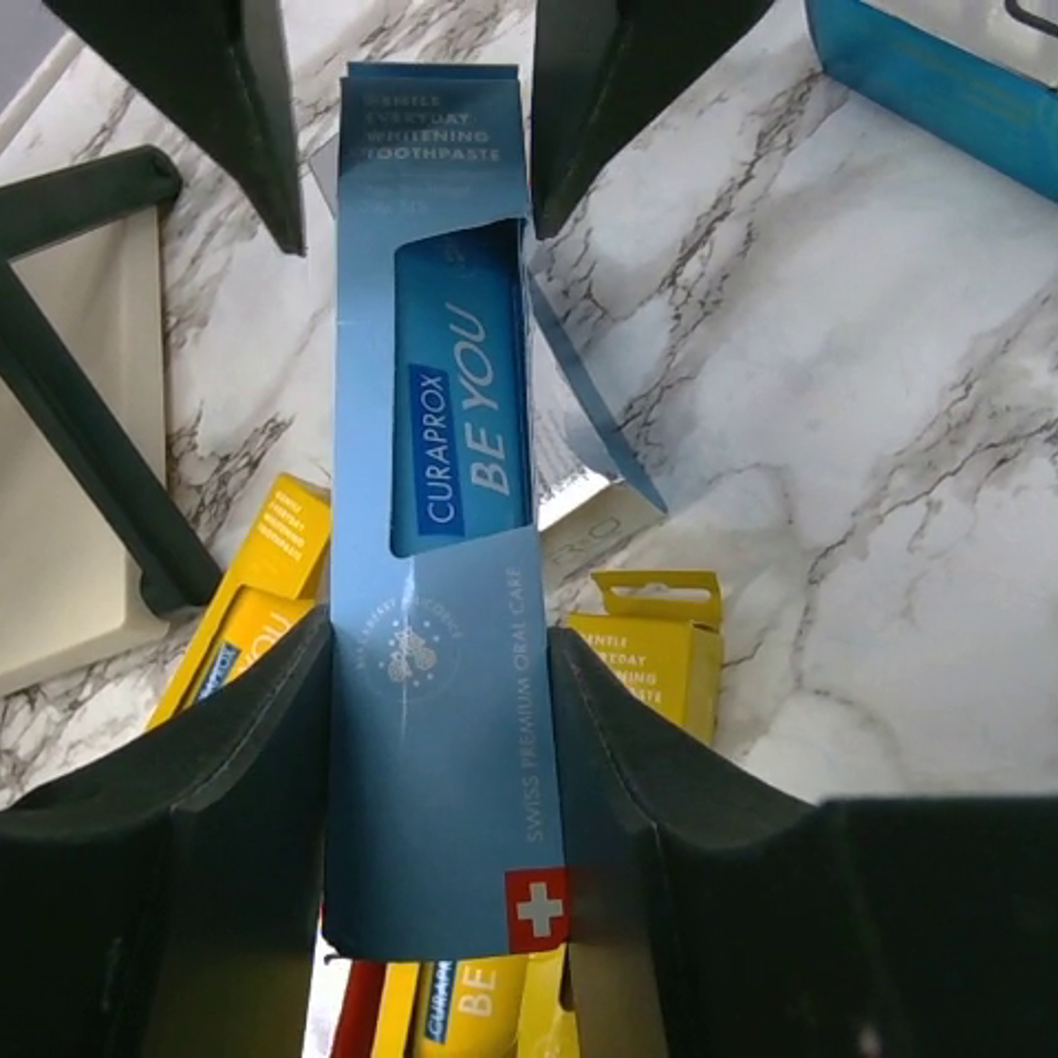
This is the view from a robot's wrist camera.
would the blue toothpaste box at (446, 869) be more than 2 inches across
no
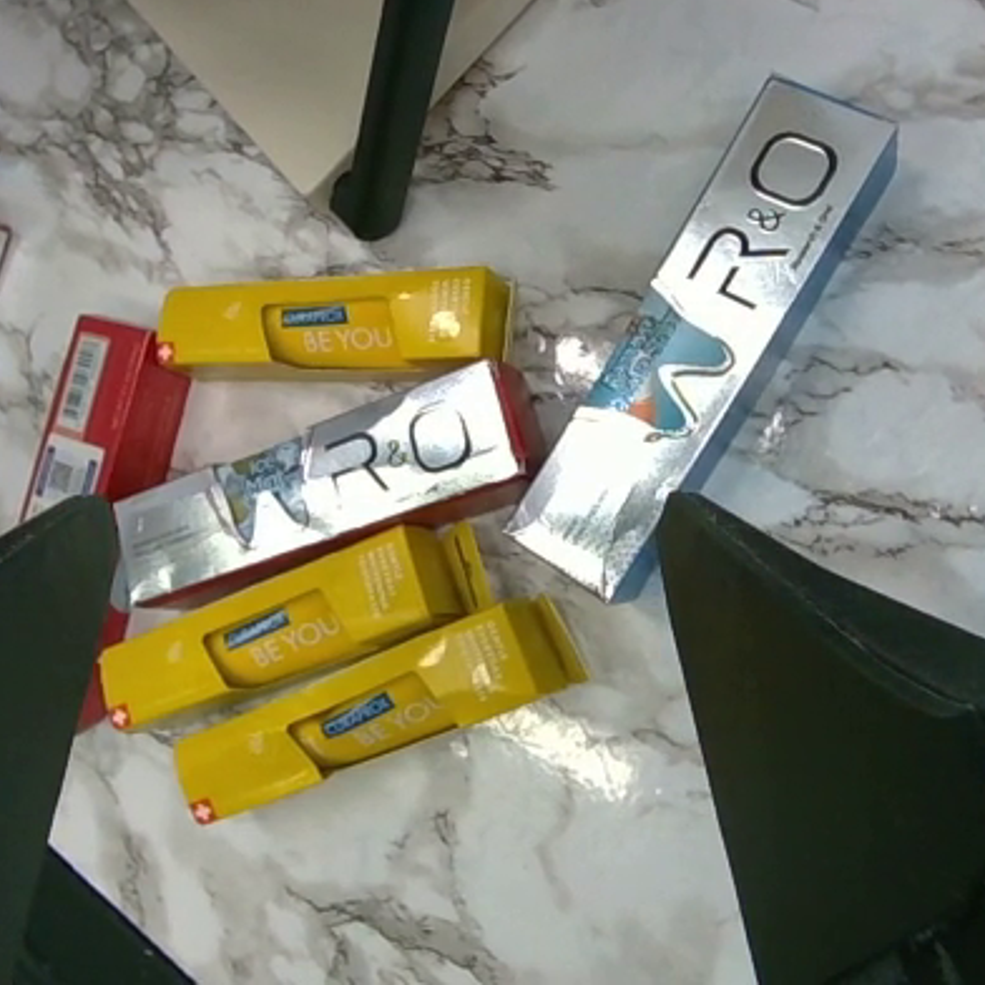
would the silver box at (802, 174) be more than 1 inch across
yes
